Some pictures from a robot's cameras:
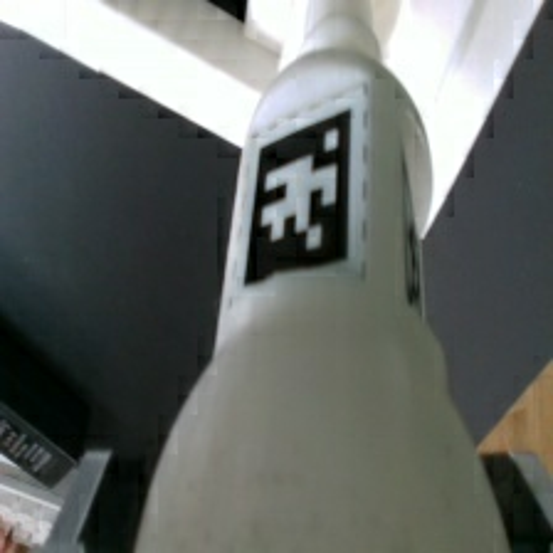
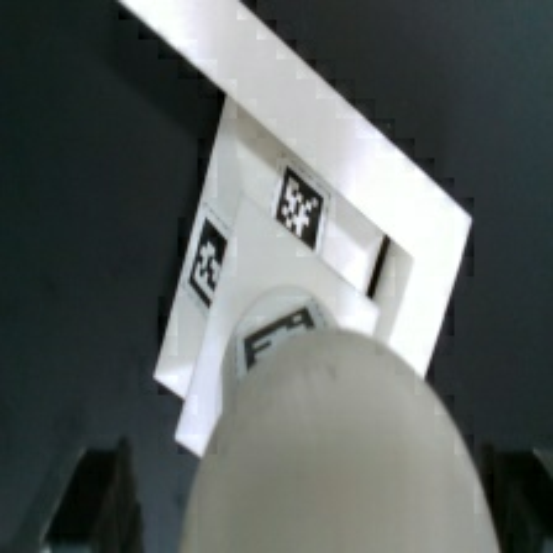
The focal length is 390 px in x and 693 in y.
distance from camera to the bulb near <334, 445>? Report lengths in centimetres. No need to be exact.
The bulb near <334, 445> sits about 6cm away.
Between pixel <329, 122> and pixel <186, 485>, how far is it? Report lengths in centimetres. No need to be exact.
Just about 13cm.
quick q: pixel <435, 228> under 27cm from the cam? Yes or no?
yes
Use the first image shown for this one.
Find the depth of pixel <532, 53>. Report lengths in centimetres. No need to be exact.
The depth is 19cm.
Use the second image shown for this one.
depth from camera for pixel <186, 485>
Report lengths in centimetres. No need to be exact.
Its depth is about 21cm.
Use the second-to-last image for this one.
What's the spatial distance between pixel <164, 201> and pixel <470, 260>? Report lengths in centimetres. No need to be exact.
I get 20cm.
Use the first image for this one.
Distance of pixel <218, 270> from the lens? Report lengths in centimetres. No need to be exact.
It's roughly 27cm from the lens.
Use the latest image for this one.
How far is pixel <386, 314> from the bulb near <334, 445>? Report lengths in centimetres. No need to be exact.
Roughly 13cm.
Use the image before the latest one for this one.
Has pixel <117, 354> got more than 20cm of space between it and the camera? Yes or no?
yes
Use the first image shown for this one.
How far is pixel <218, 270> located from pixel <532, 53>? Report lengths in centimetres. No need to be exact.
Estimated: 20cm.
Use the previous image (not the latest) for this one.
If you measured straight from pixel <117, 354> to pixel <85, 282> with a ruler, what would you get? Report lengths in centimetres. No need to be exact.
Roughly 5cm in a straight line.
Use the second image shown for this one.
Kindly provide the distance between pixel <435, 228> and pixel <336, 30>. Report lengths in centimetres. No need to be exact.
Close to 7cm.
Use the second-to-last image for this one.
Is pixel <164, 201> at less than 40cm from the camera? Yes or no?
yes
